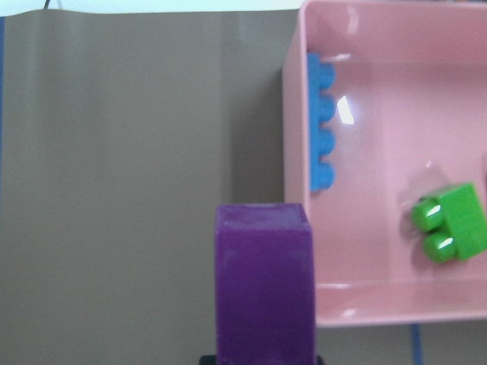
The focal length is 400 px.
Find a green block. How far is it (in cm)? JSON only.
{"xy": [449, 213], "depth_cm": 37.5}
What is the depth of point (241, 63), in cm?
41.0
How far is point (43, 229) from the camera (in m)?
0.370
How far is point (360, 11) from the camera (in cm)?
32.6
